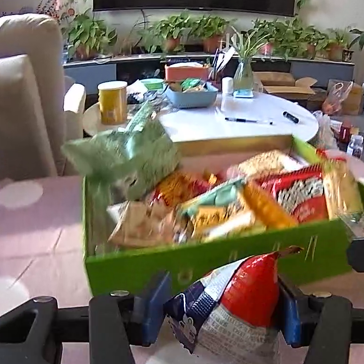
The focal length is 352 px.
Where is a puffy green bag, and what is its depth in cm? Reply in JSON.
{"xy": [124, 160], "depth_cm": 33.0}
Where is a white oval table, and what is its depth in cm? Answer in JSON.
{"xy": [241, 123], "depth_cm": 103.7}
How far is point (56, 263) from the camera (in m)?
0.320
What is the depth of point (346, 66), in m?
2.743
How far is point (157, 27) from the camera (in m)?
2.270
